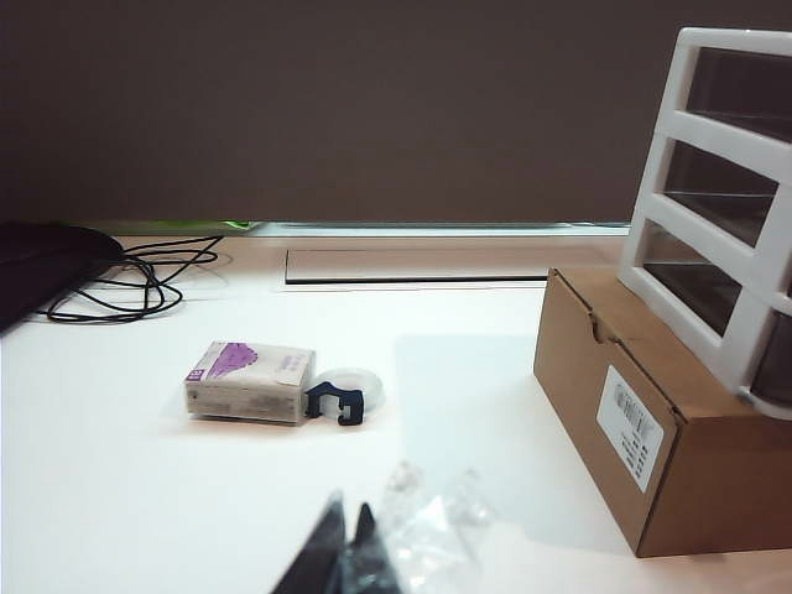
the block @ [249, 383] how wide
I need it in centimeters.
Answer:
8.1 centimeters
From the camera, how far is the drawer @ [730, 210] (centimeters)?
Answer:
31.4 centimeters
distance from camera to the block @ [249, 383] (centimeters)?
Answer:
37.6 centimeters
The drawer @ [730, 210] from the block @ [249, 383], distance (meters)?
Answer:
0.310 meters
